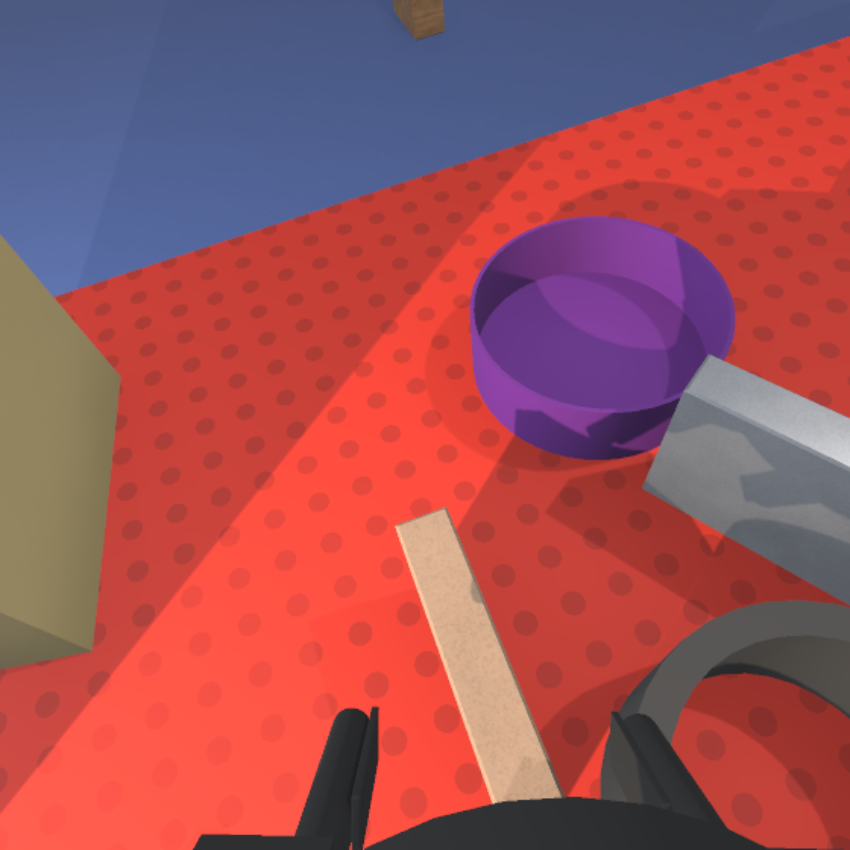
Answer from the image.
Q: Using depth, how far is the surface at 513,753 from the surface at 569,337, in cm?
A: 17.3
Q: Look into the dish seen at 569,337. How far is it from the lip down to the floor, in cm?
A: 3.0
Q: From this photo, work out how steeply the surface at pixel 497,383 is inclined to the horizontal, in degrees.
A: 90
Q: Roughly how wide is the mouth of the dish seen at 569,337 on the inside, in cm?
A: 9.2
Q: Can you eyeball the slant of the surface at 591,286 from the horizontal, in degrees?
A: 0
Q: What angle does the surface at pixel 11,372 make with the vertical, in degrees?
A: 0
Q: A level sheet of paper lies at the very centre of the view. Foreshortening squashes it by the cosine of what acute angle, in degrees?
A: 32
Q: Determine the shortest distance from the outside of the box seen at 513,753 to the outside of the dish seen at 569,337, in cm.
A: 5.9
